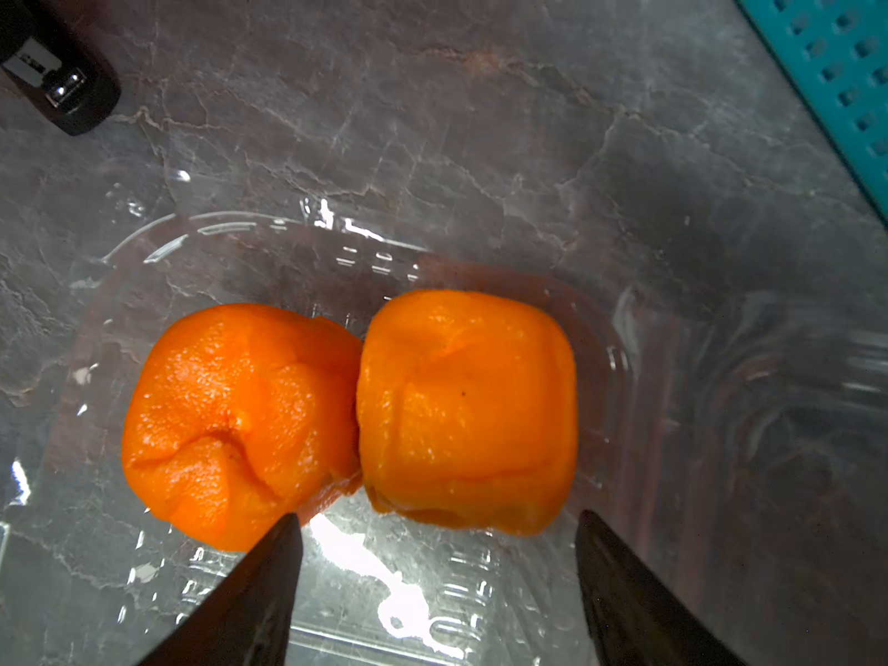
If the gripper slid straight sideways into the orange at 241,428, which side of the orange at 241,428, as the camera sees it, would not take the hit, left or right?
Left.
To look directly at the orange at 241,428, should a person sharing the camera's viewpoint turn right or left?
Left.
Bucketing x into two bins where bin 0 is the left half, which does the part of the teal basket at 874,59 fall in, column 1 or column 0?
Column 1.
